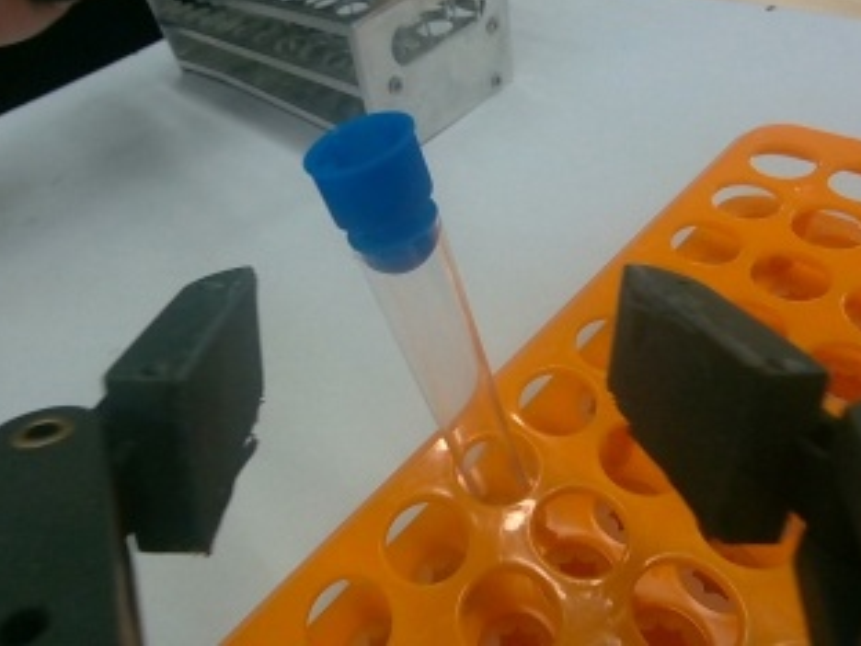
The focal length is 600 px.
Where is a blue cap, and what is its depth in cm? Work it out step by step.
Position in the image: (390, 191)
Opposite edges: (345, 121), (423, 261)
Size in pixels = √((423 − 345)² + (261 − 121)²) = 160 px
Actual size ≈ 2.3 cm
Distance from the camera = focal length × actual size / size in pixels = 600 × 2.3 / 160 = 8.6 cm
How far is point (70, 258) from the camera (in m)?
0.32
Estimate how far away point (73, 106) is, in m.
0.45
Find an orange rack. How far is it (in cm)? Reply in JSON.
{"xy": [859, 260], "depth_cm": 15.1}
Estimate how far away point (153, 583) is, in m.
0.18
